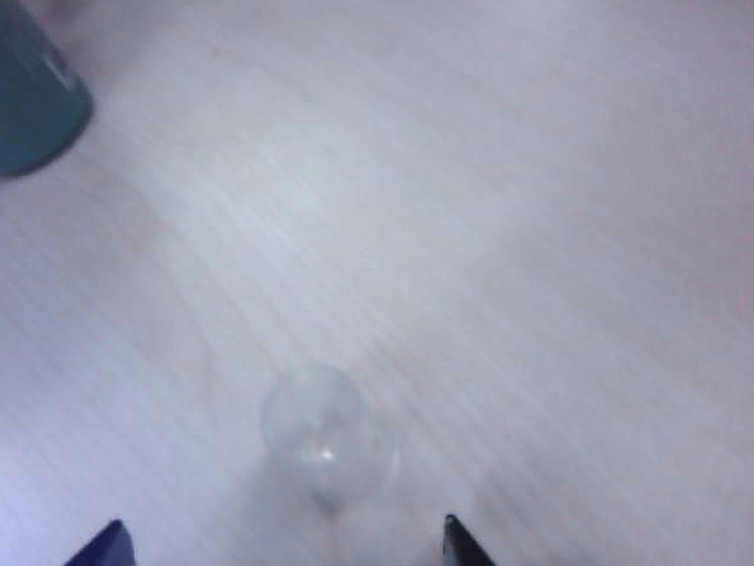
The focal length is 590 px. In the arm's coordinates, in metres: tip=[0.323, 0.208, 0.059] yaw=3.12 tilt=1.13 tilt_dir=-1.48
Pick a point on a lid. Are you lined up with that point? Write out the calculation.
Lid: pixel (327, 433)
Going straight down, the gripper lands at: (337, 557)
Offset right in the picture ≈ -0.003 m
Offset up in the picture ≈ 0.026 m
Picture right, in the arm's axes = (cos(yaw), sin(yaw)) = (cos(3.12), sin(3.12)) = (-1.000, 0.022)
Picture up, in the arm's axes = (-sin(yaw), cos(yaw)) = (-0.022, -1.000)
Move = offset right · picture right + offset up · picture up = -0.003 · (-1.000, 0.022) + 0.026 · (-0.022, -1.000) = (0.002, -0.026) m
Goal = tip + move = (0.323, 0.208) + (0.002, -0.026) = (0.325, 0.182) m
Length of the move = √(0.002² + (-0.026)²) = 0.026 m
Lined up (within 0.02 m)? 0.026 ≥ 0.02, so no
